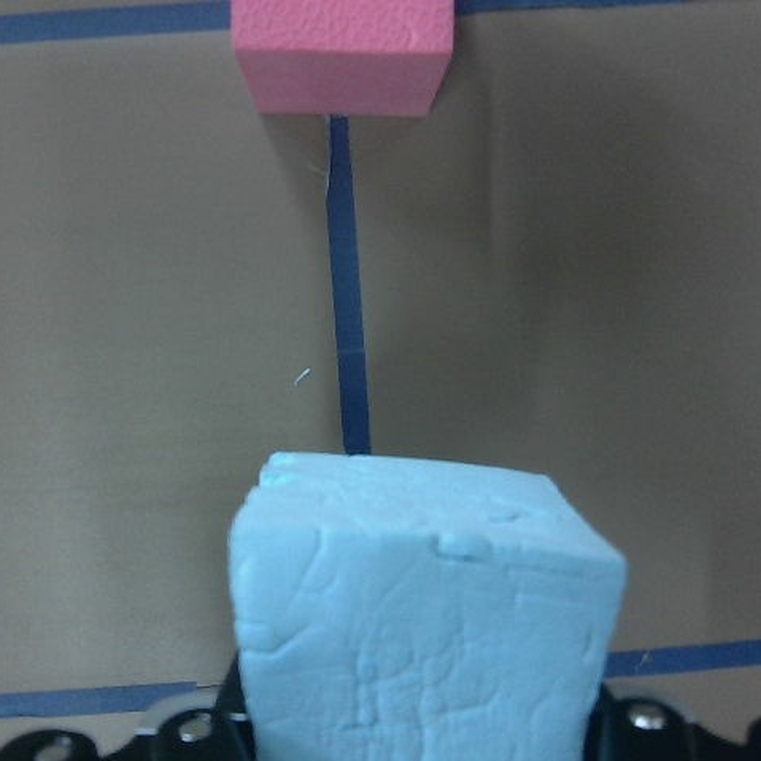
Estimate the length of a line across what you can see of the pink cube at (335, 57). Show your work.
Real size: about 5.8 cm
Edges: (237, 57), (448, 57)
Apparent size = 448 - 237 = 211 px
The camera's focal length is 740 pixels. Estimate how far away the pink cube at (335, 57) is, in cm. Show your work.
Distance = focal length * real size / apparent size = 740 * 5.8 / 211 = 20.3 cm
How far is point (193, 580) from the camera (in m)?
0.27
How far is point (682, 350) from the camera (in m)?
0.26
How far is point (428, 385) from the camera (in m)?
0.26
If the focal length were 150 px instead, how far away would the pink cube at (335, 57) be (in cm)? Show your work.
Distance = focal length * real size / apparent size = 150 * 5.8 / 211 = 4.1 cm
